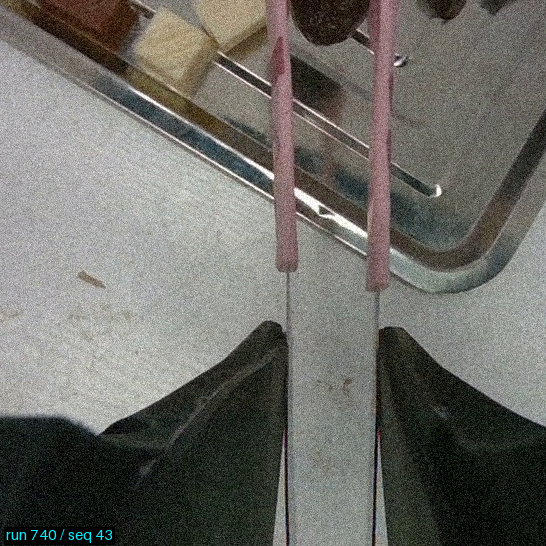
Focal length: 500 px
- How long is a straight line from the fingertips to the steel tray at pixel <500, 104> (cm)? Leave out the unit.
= 15.7
